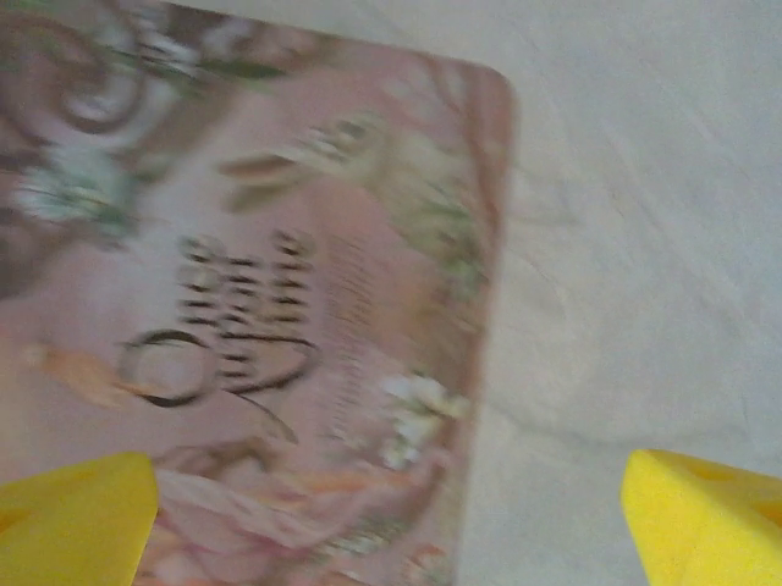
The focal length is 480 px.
I want to touch the box lid at (244, 305). How should I move, in my own frame? Left 4.6cm, up 0.1cm, forward 7.1cm.
